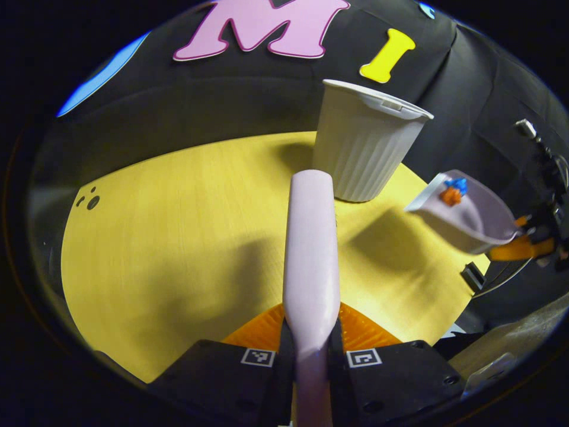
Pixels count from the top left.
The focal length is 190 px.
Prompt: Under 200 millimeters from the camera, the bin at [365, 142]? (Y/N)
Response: N

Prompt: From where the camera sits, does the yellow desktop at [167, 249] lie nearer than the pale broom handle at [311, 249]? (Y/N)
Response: N

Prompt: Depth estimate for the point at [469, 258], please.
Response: 287 millimeters

